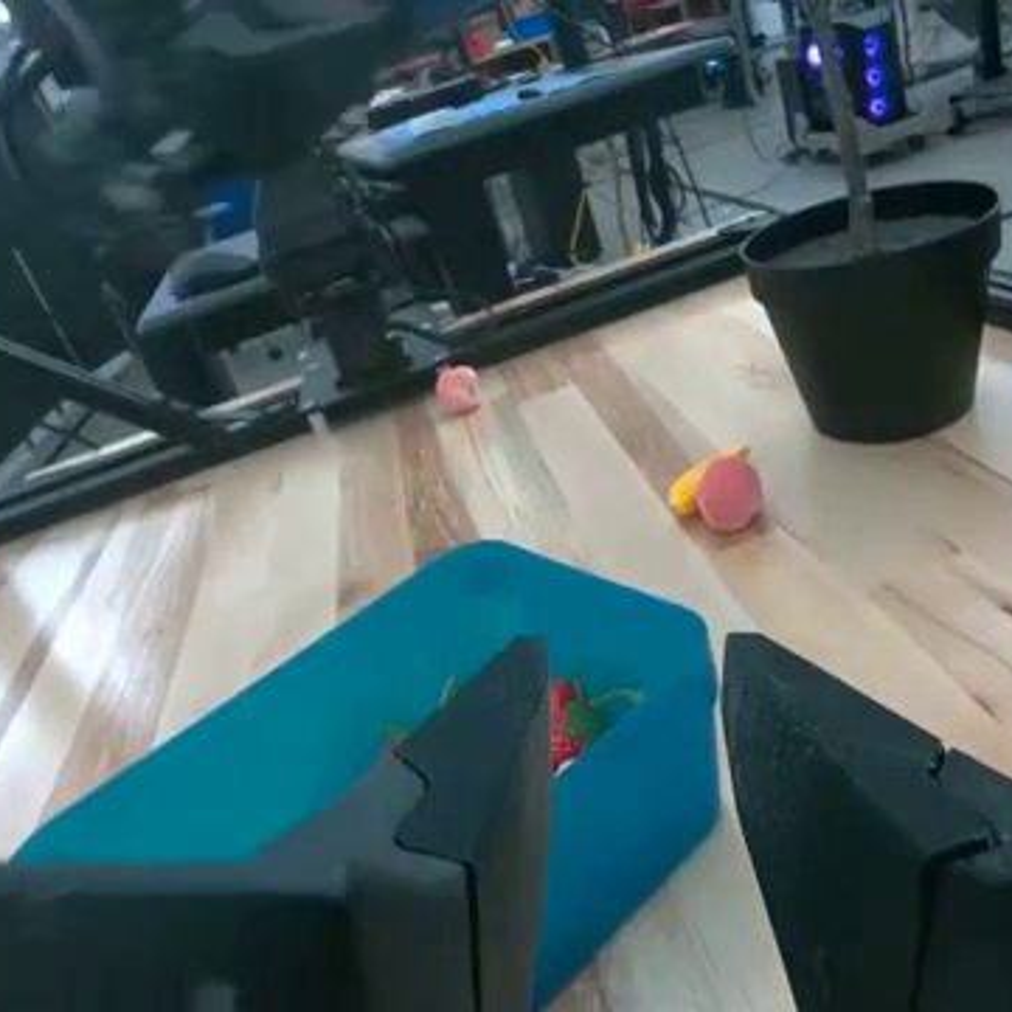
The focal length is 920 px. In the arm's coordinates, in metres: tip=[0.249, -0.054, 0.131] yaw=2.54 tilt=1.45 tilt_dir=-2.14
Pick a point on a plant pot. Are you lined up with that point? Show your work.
Plant pot: pixel (875, 313)
Going straight down, the gripper lands: below the image
Error right in the image ≈ 0.119 m
Error up in the image ≈ 0.317 m
Image right, in the arm's axes = (cos(yaw), sin(yaw)) = (cos(2.54), sin(2.54)) = (-0.824, 0.566)
Image up, in the arm's axes = (-sin(yaw), cos(yaw)) = (-0.566, -0.824)
Move = error right × image right + error up × image up = 0.119 × (-0.824, 0.566) + 0.317 × (-0.566, -0.824) = (-0.277, -0.194) m
Target = tip + move = (0.249, -0.054) + (-0.277, -0.194) = (-0.028, -0.248) m
Length of the move = √((-0.277)² + (-0.194)²) = 0.338 m
Lined up (within 0.02 m)? 0.338 ≥ 0.02, so no
